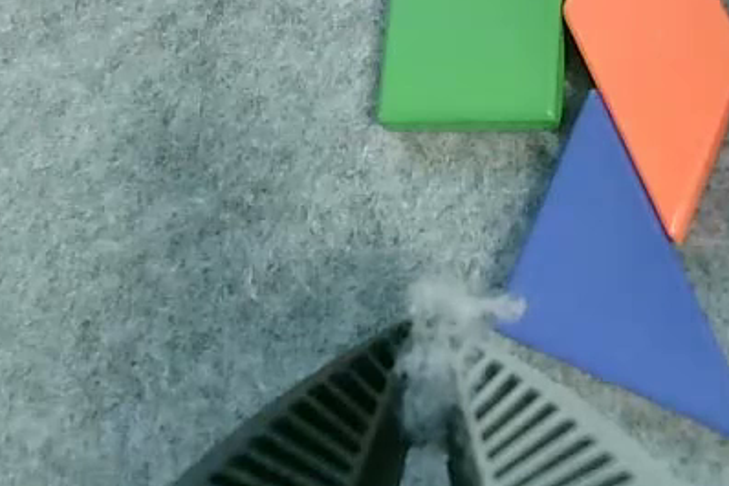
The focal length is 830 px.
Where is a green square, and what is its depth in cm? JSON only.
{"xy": [473, 39], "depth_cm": 15.9}
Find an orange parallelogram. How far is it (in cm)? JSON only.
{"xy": [658, 61], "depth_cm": 14.5}
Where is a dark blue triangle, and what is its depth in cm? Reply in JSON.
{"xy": [612, 298], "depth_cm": 13.9}
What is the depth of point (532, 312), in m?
0.144
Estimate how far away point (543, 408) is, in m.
0.105
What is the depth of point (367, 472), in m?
0.101
